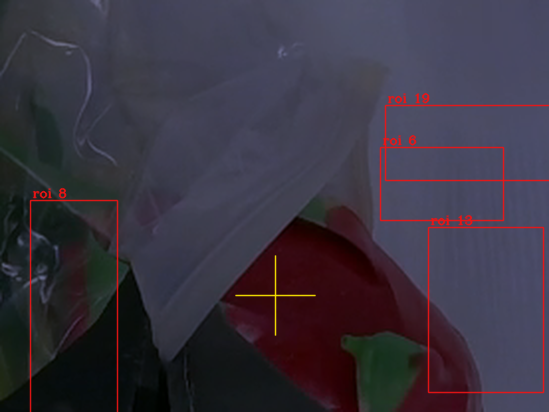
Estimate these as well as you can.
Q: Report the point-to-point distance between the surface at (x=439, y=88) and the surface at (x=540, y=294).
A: 84 mm.
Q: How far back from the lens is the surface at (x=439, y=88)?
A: 281 mm.
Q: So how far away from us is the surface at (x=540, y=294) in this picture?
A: 297 mm.
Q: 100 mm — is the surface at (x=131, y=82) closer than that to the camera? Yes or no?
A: No.
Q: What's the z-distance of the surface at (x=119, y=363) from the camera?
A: 93 mm.
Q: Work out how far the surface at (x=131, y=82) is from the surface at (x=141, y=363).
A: 168 mm.
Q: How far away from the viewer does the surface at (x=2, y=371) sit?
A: 193 mm.
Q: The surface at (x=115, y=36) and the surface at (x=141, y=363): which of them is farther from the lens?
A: The surface at (x=115, y=36).
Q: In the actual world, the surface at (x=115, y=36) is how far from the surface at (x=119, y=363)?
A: 173 mm.
